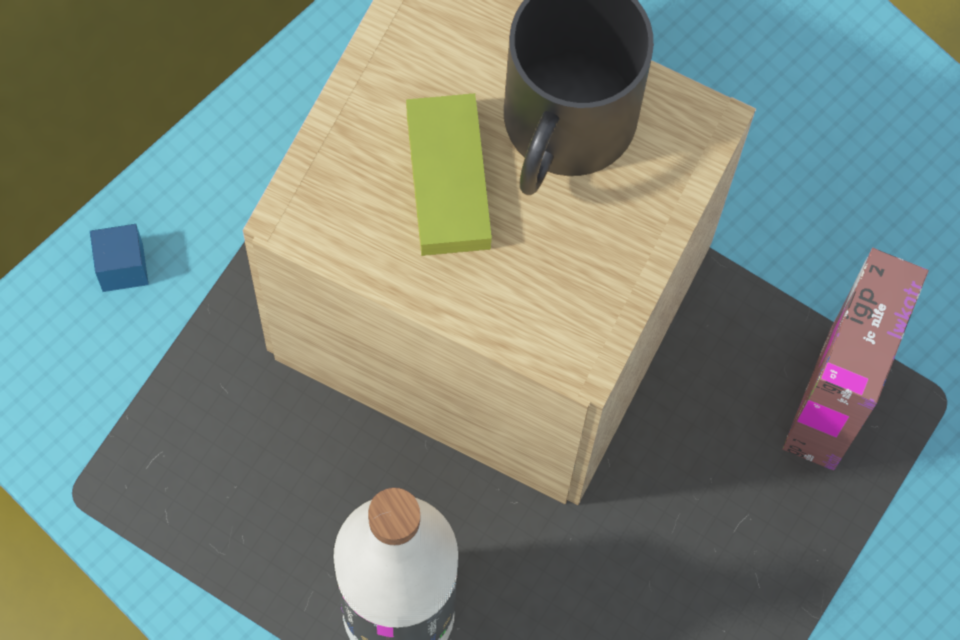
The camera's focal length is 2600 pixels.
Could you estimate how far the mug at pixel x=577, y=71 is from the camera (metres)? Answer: Approximately 1.61 metres
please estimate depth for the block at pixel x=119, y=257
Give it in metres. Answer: Approximately 1.79 metres
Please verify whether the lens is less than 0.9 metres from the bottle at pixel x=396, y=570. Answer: No
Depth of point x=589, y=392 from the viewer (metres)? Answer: Approximately 1.55 metres
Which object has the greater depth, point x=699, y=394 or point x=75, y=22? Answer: Point x=75, y=22
